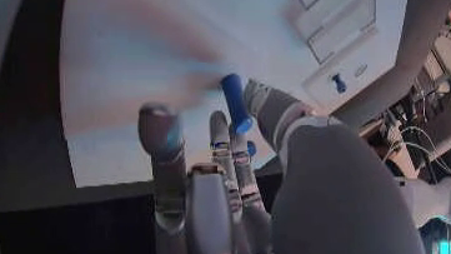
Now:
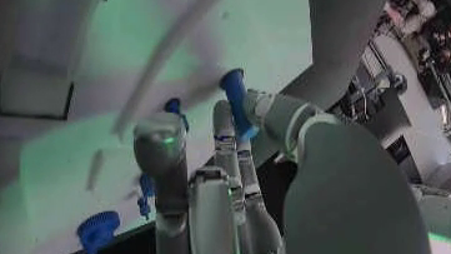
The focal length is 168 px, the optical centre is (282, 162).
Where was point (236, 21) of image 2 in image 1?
[372, 43]
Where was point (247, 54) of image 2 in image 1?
[369, 58]
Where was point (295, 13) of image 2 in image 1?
[393, 39]
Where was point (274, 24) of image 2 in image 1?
[384, 45]
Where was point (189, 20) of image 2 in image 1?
[360, 40]
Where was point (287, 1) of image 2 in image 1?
[392, 34]
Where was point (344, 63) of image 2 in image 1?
[411, 67]
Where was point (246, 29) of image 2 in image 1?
[374, 46]
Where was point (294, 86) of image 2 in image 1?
[379, 81]
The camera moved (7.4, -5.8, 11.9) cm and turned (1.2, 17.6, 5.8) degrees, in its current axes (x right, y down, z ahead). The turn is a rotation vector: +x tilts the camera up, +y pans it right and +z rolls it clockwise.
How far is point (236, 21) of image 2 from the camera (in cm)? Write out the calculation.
Match in image 1: (372, 43)
Lens distortion: too large to triangulate
Depth ≈ 9.2 cm
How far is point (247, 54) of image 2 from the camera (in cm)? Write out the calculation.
Match in image 1: (369, 58)
Lens distortion: too large to triangulate
Depth ≈ 12.3 cm
